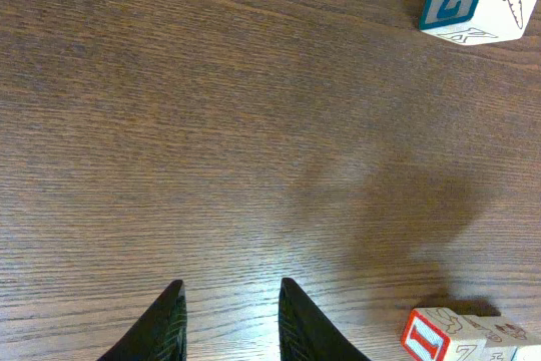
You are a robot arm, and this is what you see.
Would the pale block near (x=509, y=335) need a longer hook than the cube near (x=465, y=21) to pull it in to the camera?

yes

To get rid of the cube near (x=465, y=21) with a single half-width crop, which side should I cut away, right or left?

right

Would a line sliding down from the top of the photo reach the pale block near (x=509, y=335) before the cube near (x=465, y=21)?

no

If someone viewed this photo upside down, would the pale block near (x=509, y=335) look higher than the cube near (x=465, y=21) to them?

yes

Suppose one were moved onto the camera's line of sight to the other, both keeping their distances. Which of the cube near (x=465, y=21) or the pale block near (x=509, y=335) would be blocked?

the pale block

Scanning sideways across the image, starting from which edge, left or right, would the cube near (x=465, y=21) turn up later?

left

